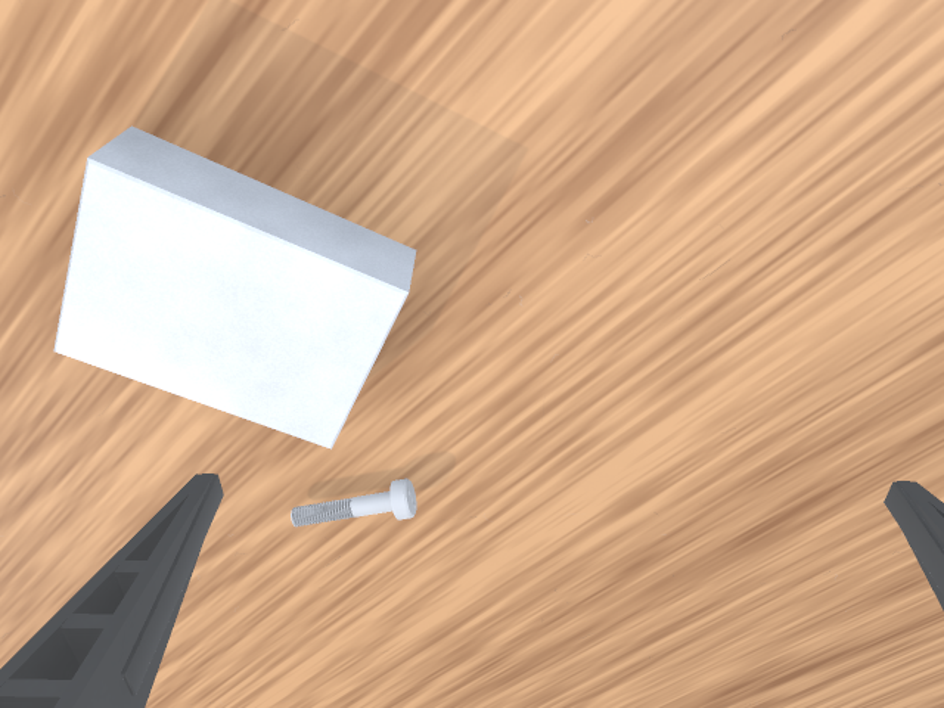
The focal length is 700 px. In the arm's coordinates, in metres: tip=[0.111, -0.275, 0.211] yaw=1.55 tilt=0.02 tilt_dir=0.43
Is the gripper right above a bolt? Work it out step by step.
Bolt: at (360, 505)
Spot straight below the gripper: (517, 184)
Offset right in the picture ≈ -0.056 m
Offset up in the picture ≈ -0.125 m
Picture right, in the arm's axes = (cos(yaw), sin(yaw)) = (cos(1.55), sin(1.55)) = (0.021, 1.000)
Picture up, in the arm's axes = (-sin(yaw), cos(yaw)) = (-1.000, 0.021)
Move = offset right · picture right + offset up · picture up = -0.056 · (0.021, 1.000) + (-0.125) · (-1.000, 0.021) = (0.124, -0.059) m
Goal = tip + move = (0.111, -0.275) + (0.124, -0.059) = (0.235, -0.334) m
Length of the move = √(0.124² + (-0.059)²) = 0.137 m
Lined up (within 0.02 m)? 0.137 ≥ 0.02, so no
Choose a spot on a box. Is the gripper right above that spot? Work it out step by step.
Box: at (226, 288)
Spot straight below the gripper: (517, 184)
Offset right in the picture ≈ -0.083 m
Offset up in the picture ≈ -0.020 m
Picture right, in the arm's axes = (cos(yaw), sin(yaw)) = (cos(1.55), sin(1.55)) = (0.021, 1.000)
Picture up, in the arm's axes = (-sin(yaw), cos(yaw)) = (-1.000, 0.021)
Move = offset right · picture right + offset up · picture up = -0.083 · (0.021, 1.000) + (-0.020) · (-1.000, 0.021) = (0.018, -0.083) m
Goal = tip + move = (0.111, -0.275) + (0.018, -0.083) = (0.129, -0.358) m
Length of the move = √(0.018² + (-0.083)²) = 0.085 m
Lined up (within 0.02 m)? 0.085 ≥ 0.02, so no
